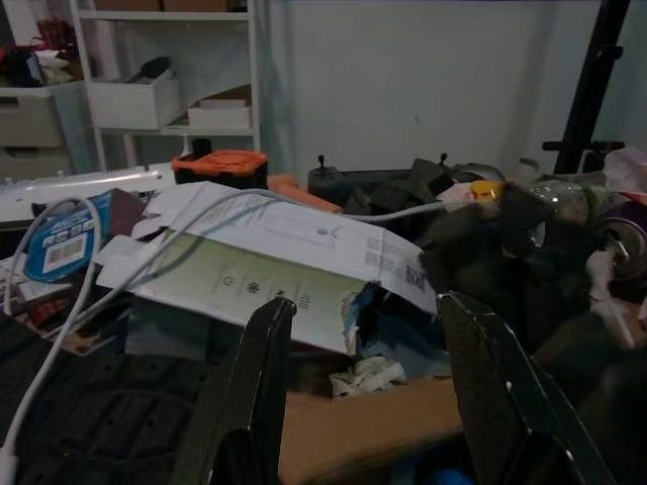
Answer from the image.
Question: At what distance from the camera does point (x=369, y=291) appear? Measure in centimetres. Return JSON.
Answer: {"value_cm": 24}

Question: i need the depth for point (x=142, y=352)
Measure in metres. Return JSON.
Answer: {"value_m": 0.22}

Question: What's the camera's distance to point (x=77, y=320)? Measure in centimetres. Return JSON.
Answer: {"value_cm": 22}

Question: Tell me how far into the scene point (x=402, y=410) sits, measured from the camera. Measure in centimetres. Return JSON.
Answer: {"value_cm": 19}

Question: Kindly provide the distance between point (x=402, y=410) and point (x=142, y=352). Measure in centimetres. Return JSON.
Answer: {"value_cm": 15}

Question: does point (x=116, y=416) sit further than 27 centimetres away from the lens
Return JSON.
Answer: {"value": false}

